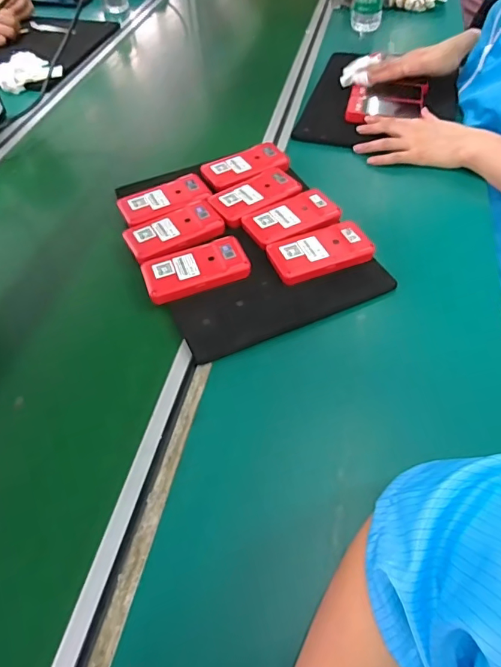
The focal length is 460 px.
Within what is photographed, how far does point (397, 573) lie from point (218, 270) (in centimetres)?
36.7

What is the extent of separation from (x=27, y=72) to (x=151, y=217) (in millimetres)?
553

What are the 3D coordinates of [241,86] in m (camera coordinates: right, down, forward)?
(-0.040, -1.152, 2.160)

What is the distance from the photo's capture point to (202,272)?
1.770ft

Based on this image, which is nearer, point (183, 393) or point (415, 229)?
point (183, 393)

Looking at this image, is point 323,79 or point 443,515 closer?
point 443,515

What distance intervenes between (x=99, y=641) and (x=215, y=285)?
35.1cm

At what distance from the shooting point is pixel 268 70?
6.930 feet

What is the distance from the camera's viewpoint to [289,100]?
859mm

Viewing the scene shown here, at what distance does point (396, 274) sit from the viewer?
1.820ft

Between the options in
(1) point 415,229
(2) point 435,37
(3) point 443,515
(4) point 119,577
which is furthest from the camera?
(2) point 435,37

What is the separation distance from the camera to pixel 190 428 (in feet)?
1.449

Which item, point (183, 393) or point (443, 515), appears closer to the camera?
point (443, 515)

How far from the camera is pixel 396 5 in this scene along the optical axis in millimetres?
1094

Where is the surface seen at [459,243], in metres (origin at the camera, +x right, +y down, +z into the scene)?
(0.250, -0.107, 0.552)

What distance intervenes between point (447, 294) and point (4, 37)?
3.488 ft

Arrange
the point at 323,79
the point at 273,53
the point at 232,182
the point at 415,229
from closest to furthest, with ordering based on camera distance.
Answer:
the point at 415,229 < the point at 232,182 < the point at 323,79 < the point at 273,53

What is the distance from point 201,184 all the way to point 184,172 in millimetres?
45

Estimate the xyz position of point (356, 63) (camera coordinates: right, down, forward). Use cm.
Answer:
(19.4, -49.5, 84.7)

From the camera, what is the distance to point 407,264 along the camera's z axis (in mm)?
559

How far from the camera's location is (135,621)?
34.6 centimetres

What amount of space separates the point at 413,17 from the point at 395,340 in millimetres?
1007

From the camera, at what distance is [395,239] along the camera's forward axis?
0.587 meters
